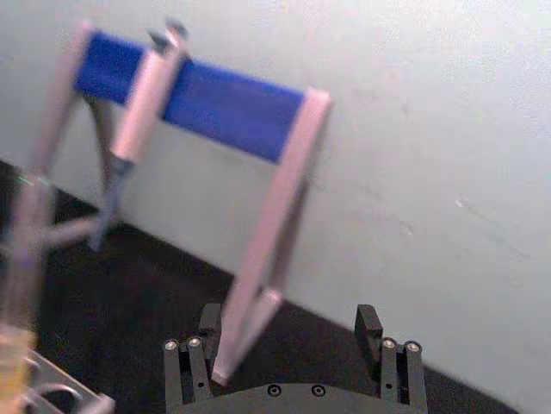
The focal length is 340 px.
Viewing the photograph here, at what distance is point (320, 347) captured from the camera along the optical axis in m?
0.402

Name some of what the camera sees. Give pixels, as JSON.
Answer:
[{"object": "test tube", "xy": [19, 260]}]

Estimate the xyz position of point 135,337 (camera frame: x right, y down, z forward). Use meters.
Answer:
(-0.140, 0.132, 0.341)

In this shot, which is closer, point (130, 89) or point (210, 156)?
point (130, 89)

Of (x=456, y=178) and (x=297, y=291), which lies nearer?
(x=456, y=178)

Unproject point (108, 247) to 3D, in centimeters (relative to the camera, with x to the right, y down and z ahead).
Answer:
(-23.0, 5.5, 46.9)

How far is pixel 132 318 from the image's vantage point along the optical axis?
14.27 inches

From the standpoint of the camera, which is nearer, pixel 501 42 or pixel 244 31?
pixel 501 42

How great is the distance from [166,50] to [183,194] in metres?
0.230

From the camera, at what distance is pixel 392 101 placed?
0.376 m

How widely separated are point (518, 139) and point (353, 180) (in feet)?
0.566

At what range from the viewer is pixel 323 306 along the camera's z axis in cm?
46.1

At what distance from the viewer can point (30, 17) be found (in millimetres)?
525

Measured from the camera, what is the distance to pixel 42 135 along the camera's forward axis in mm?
374

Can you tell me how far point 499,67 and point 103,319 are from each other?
47.9cm

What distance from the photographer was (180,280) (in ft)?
1.462

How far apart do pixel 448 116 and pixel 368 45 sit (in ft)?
0.379

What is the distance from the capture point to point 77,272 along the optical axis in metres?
0.404
